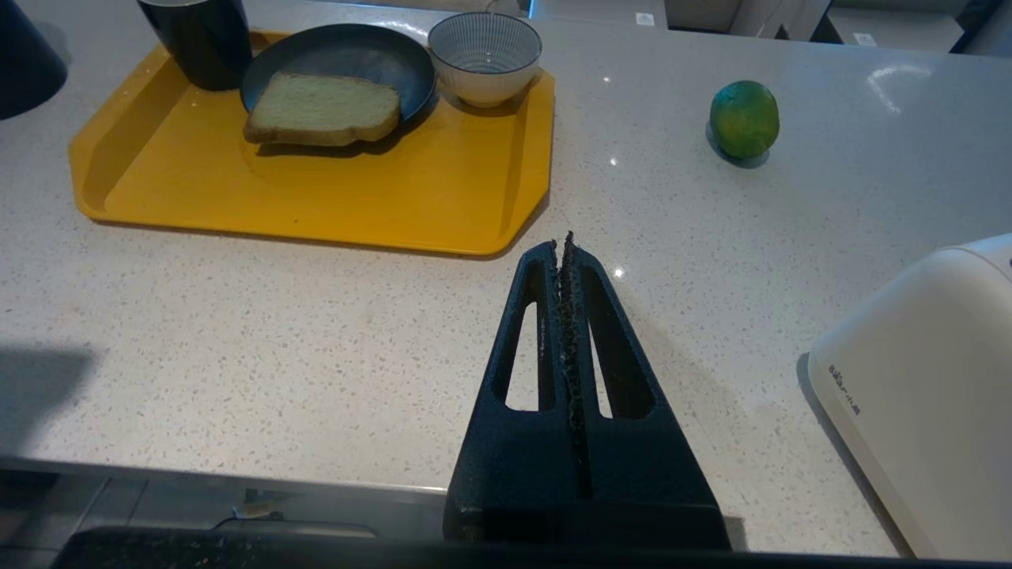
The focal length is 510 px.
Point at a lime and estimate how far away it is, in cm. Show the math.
Location: (743, 119)
Endpoints: (744, 81), (744, 158)
Apparent size = 158 − 81 = 77 px
Actual size ≈ 7.5 cm
Distance from the camera = focal length × actual size / apparent size = 510 × 7.5 / 77 = 49.7 cm
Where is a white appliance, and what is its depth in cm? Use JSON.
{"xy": [932, 378], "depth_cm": 27.4}
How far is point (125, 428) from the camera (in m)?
0.340
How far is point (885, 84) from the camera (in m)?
0.617
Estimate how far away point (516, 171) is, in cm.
47.1
